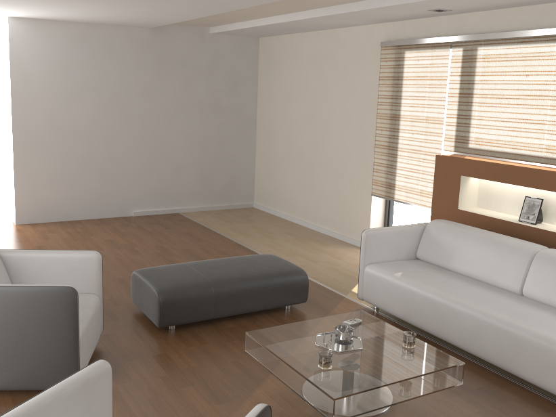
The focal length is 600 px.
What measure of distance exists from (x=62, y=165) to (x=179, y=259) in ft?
8.04

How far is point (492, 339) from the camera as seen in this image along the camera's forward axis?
3.89 m

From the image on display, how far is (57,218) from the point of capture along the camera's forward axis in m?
7.66

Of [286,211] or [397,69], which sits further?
[286,211]

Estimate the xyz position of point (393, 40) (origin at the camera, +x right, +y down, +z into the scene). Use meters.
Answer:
(1.22, -1.77, 6.31)

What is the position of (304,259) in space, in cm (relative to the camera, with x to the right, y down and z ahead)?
(28, 54, 640)

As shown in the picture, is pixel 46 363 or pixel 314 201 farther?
pixel 314 201

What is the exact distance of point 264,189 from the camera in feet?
29.1

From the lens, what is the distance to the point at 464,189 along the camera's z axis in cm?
561

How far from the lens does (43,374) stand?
3342mm

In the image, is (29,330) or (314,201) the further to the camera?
(314,201)

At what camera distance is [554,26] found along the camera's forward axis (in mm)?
4766

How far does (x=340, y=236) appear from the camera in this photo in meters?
7.30

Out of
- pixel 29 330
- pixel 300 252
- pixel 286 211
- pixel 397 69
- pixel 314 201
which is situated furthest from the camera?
pixel 286 211

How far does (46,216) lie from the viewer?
759cm

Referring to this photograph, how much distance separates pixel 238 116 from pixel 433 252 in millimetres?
4475

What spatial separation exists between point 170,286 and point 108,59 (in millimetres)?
4357

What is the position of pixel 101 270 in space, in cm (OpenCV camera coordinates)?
(-118, 41, 400)

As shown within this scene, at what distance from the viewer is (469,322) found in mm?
4035

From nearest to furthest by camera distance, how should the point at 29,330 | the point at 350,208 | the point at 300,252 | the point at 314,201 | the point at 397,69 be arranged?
the point at 29,330 < the point at 397,69 < the point at 300,252 < the point at 350,208 < the point at 314,201

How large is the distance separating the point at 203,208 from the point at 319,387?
19.3 feet

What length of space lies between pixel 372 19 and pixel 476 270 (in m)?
2.92

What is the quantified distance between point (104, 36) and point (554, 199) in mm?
5571
